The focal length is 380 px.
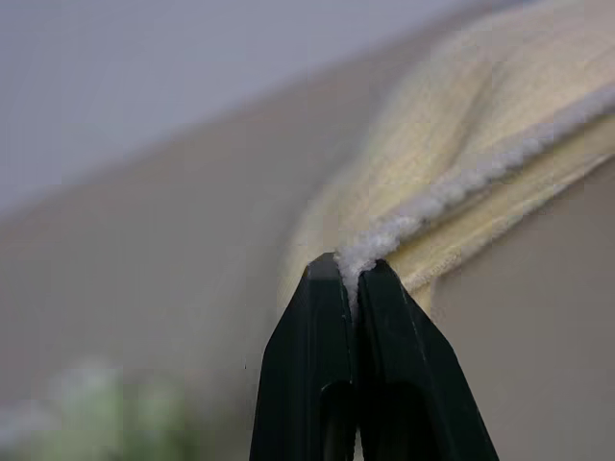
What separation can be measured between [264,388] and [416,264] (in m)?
0.053

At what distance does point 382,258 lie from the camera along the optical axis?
91 mm

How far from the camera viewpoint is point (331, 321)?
6.8 centimetres

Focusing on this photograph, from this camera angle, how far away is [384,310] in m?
0.070

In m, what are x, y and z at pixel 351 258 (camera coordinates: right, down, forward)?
(0.010, 0.006, 0.086)

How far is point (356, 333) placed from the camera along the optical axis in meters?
0.074

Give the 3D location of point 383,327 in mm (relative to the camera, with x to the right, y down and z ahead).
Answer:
(13, 17, 67)

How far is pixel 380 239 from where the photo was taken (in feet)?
0.297

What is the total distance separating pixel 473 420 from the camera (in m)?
0.057

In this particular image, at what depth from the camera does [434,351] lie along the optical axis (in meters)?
0.065

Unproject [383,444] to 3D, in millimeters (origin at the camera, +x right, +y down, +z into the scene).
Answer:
(13, 36, 64)

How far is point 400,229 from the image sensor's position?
88 mm

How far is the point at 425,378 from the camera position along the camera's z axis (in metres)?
0.060
